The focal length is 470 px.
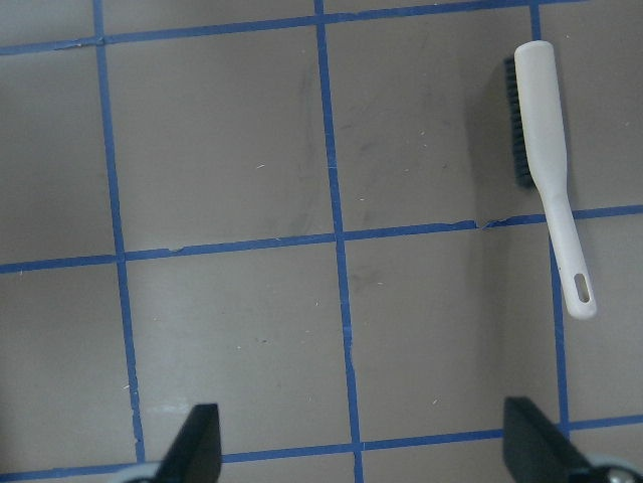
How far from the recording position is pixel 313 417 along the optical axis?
1.724ft

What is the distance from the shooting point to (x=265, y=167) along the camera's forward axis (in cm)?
51.3

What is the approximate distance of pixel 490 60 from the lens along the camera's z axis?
0.508 m

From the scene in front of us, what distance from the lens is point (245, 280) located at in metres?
0.518

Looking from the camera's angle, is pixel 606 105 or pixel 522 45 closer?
pixel 522 45

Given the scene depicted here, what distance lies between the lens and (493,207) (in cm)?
51.6

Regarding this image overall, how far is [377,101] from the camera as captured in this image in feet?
1.673

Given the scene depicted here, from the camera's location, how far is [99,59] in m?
0.506

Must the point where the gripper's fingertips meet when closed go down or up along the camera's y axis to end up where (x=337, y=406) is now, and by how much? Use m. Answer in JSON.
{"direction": "down", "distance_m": 0.126}

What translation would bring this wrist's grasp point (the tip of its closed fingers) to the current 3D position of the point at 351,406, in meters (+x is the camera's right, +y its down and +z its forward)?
(0.020, 0.126, 0.365)

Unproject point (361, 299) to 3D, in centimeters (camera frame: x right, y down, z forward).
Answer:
(4.3, 6.3, 52.0)

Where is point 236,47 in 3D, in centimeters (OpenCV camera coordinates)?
(-9.4, -21.2, 50.7)

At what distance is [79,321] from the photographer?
519mm

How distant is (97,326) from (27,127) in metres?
0.232

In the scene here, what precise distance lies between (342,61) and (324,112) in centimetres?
5.8

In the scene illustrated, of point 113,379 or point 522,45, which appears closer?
point 522,45

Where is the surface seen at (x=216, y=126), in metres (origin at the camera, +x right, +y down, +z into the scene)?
(-0.116, -0.128, 0.510)

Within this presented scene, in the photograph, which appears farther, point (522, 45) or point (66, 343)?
point (66, 343)

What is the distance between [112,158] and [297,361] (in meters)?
0.304

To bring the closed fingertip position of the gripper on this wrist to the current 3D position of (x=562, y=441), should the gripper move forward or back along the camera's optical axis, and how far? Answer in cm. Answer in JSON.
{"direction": "back", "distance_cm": 4.3}

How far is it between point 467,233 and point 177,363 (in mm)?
354

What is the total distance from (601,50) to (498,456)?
46.5 cm

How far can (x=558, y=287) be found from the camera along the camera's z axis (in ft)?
1.706

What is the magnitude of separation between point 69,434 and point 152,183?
29.8 cm

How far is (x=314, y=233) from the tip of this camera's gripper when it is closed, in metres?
0.363
